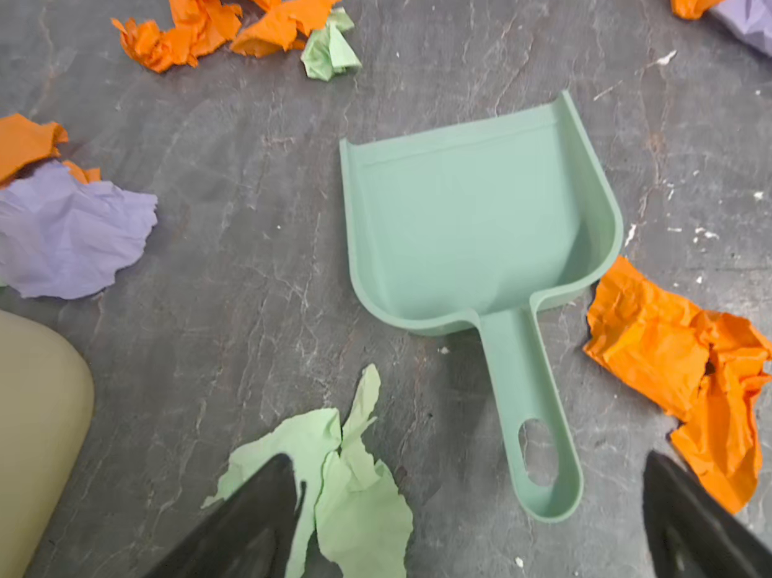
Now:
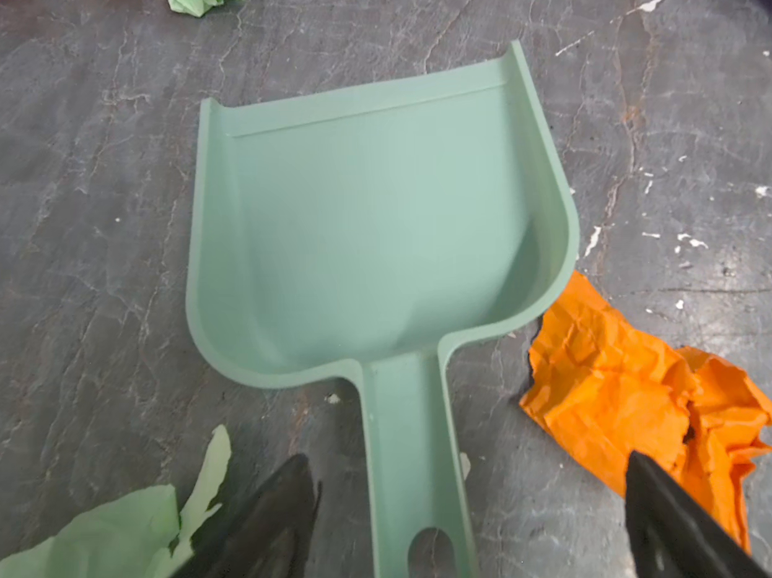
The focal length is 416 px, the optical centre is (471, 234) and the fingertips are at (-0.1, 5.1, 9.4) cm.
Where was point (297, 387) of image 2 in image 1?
[428, 334]
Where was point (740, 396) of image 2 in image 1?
[747, 340]
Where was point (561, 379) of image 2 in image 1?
[612, 330]
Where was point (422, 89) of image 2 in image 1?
[495, 127]
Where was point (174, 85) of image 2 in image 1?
[311, 130]
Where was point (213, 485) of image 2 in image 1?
[369, 404]
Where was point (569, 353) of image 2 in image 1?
[617, 313]
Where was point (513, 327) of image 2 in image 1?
[578, 289]
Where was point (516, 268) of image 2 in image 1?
[575, 250]
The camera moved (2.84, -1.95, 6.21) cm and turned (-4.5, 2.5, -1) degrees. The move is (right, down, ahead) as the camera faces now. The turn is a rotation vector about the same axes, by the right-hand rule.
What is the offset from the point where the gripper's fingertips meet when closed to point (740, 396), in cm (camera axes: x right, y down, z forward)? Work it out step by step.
Match in image 1: (747, 340)
Lens distortion: small
Without the rotation = (747, 340) rotated by (4.5, -2.5, 1) degrees = (716, 308)
Disparity in y = 308 - 396 = -88 px
Pixels from centre = 308 - 234 = 74 px
Depth = (focal length * move down - pixels from centre * move ahead) / disparity = (416 * (-1.95) - 74 * 6.21) / (-88) = (-811.2 - 459.54) / (-88) = -1270.74 / (-88) = 14.4 cm
Right of the camera ≈ 9.3 cm
Down from the camera ≈ 5.3 cm
From the fingertips = (right, down, depth) - fingertips = (9.3, 5.3, 14.4) - (-0.1, 5.1, 9.4) = (9.4, 0.2, 5.0) cm
If I closed now, would that point be between the fingertips? no
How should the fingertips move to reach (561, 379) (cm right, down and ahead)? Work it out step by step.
Match in image 1: (612, 330)
Lens distortion: small
Without the rotation = (612, 330) rotated by (4.5, -2.5, 1) degrees = (589, 297)
Disparity in y = 297 - 379 = -82 px
Pixels from centre = 297 - 234 = 63 px
Depth = (focal length * move down - pixels from centre * move ahead) / disparity = (416 * (-1.95) - 63 * 6.21) / (-82) = (-811.2 - 391.23) / (-82) = -1202.43 / (-82) = 14.7 cm
Right of the camera ≈ 3.1 cm
Down from the camera ≈ 4.7 cm
From the fingertips = (right, down, depth) - fingertips = (3.1, 4.7, 14.7) - (-0.1, 5.1, 9.4) = (3.2, -0.4, 5.3) cm
If I closed now, would that point be between the fingertips? no
